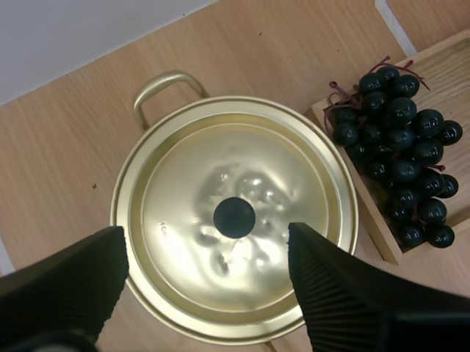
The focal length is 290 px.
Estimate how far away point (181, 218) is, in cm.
20.0
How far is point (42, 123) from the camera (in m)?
0.282
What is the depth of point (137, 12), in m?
0.263
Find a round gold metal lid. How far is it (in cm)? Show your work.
Location: (219, 287)
Opposite edges: (159, 319), (301, 117)
Apparent size = √((301 - 159)² + (319 - 117)²) = 247 px
Actual size ≈ 17.2 cm
Depth = focal length × actual size / apparent size = 290 × 17.2 / 247 = 20.2 cm
